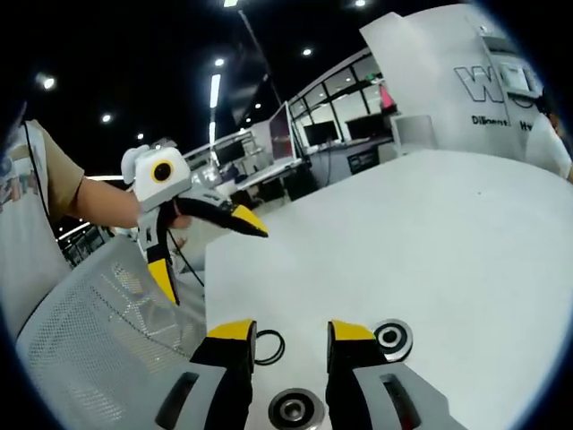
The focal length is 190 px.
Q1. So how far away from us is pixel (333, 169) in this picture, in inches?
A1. 80 inches

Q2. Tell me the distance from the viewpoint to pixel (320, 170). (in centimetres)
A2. 216 centimetres

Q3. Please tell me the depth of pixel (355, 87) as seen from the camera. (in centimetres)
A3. 253 centimetres

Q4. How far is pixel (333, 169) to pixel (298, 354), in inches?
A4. 83 inches

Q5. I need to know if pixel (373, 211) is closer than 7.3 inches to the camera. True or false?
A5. false

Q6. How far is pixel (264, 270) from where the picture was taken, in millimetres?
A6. 313 millimetres

